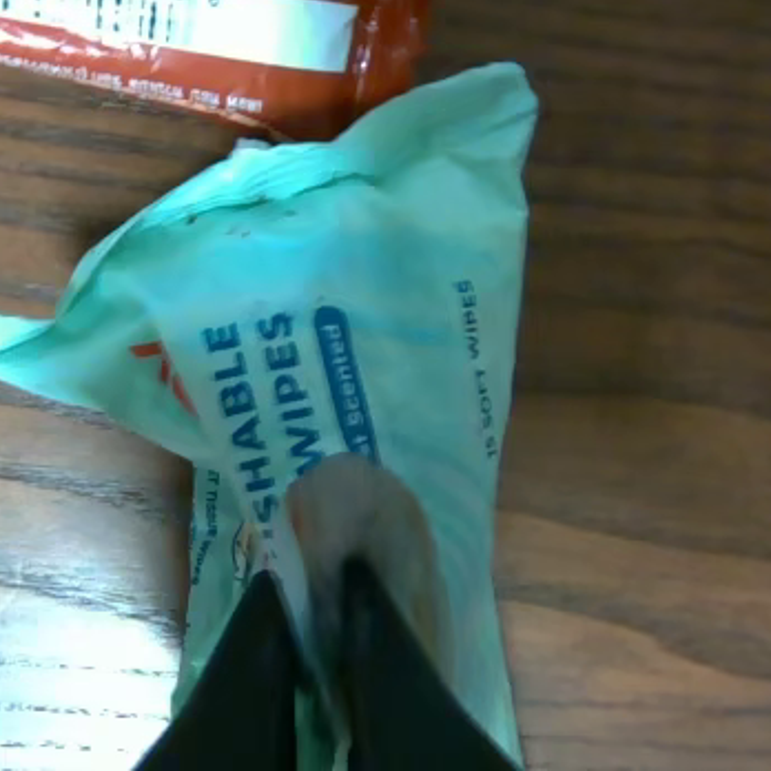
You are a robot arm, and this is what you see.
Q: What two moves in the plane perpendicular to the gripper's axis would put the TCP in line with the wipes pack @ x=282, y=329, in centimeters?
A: 0.2 centimeters to the left; 3.7 centimeters up
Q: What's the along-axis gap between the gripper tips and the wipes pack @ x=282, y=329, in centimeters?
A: 1.5 centimeters
